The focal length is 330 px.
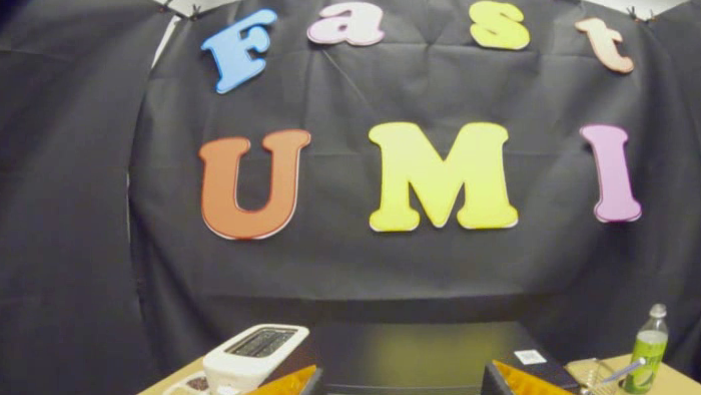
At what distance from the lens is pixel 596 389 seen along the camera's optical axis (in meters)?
0.304

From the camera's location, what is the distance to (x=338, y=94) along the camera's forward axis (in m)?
0.877

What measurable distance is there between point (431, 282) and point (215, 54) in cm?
112.0

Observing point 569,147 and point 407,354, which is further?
point 569,147

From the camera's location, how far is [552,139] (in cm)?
72.5

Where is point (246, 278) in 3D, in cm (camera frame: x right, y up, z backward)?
(-25.8, -21.3, -75.0)

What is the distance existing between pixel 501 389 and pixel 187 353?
0.929m

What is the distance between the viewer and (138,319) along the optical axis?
75.7cm

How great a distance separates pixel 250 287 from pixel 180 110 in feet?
2.289

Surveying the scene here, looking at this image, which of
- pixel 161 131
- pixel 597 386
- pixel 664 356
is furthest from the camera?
pixel 161 131

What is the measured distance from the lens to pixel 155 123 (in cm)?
90.9

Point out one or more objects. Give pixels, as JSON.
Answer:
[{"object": "wire basket", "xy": [593, 377]}]

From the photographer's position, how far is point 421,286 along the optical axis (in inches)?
26.33

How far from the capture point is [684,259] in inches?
21.00

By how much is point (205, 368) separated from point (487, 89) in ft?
3.089

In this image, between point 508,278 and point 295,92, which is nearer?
point 508,278

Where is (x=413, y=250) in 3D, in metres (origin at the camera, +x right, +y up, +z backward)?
(0.138, -0.132, -0.707)

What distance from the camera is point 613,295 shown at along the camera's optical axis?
58.4cm
